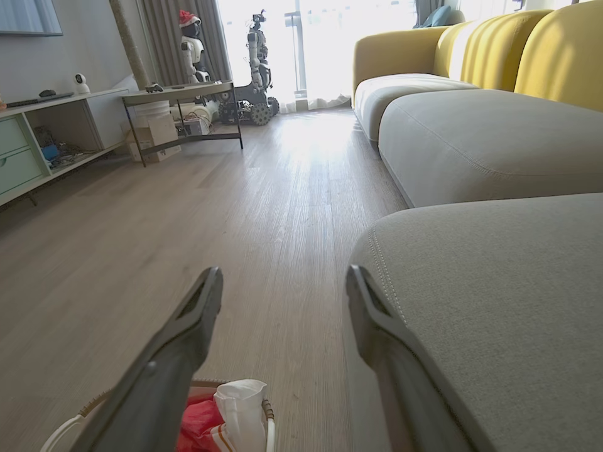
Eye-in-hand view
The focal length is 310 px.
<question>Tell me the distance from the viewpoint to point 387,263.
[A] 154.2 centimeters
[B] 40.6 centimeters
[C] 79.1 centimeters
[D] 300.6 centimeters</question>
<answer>B</answer>
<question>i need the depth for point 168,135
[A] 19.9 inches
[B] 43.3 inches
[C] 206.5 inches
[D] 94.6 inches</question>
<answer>D</answer>
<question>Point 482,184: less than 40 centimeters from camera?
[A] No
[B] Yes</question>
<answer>A</answer>
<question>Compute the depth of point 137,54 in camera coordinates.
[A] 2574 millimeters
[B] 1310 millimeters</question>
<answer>A</answer>
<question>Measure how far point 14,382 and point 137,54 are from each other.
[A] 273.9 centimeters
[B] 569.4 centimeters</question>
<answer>A</answer>
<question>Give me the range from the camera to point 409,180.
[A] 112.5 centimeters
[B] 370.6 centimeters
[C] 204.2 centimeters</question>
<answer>A</answer>
